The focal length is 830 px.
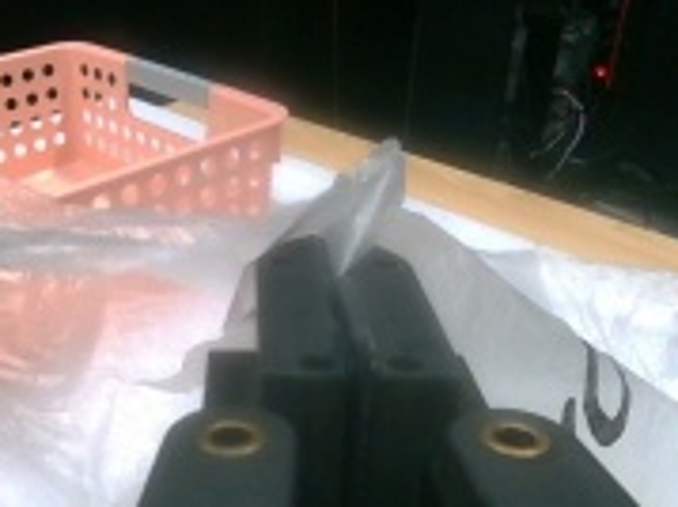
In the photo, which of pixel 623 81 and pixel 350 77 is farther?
pixel 623 81

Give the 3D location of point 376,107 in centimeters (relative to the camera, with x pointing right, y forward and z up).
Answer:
(6.9, 162.5, 28.2)

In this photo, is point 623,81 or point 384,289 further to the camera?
point 623,81

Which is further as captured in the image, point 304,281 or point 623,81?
point 623,81

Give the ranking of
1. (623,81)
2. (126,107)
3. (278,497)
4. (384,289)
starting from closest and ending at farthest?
1. (278,497)
2. (384,289)
3. (126,107)
4. (623,81)

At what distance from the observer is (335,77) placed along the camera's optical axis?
5.418 ft

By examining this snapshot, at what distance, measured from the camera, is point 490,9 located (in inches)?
66.00

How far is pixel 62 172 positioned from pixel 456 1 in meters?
1.20

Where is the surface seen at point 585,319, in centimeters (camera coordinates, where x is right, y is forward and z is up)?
(11.4, 39.6, -3.1)

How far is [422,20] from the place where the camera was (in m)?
1.53

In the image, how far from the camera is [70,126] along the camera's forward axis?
1.771ft

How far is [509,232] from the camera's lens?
0.52 m

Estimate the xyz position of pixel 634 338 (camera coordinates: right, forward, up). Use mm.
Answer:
(132, 383, -39)

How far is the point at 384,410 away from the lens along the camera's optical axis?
7.8 centimetres

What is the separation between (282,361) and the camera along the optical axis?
3.18 inches

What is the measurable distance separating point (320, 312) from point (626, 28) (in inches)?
82.39

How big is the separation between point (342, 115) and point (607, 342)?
4.395 feet

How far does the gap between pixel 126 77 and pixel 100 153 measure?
6.5 centimetres

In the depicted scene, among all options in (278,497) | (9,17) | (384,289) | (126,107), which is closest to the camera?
(278,497)

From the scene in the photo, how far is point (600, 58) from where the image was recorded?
2024 millimetres

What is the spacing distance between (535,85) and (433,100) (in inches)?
16.88

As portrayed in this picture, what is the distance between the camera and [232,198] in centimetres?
40.6

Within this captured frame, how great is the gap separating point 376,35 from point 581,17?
627mm
